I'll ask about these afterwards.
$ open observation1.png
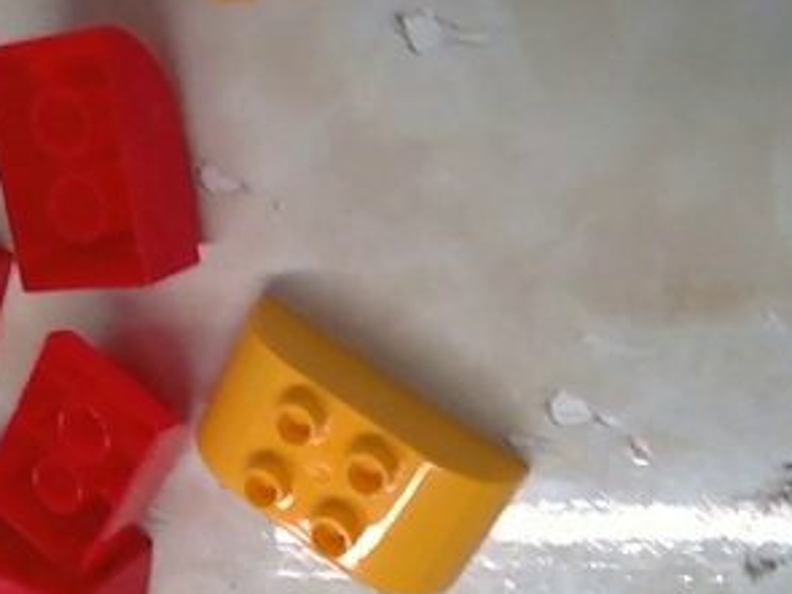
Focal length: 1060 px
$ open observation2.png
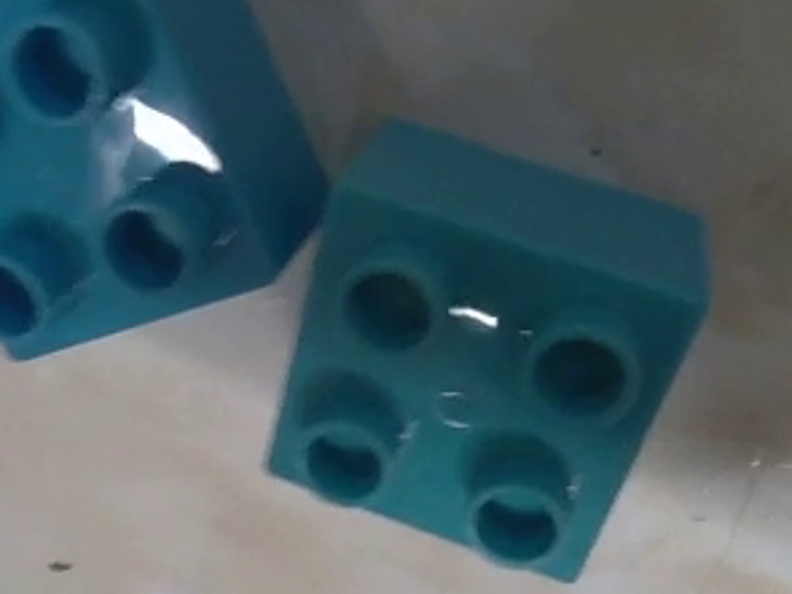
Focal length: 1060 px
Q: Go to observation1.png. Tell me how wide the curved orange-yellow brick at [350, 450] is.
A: roughly 36 mm
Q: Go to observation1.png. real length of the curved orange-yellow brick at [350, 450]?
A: 59 mm or so.
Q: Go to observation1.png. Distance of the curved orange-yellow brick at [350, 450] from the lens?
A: The camera is 195 mm from the curved orange-yellow brick at [350, 450].
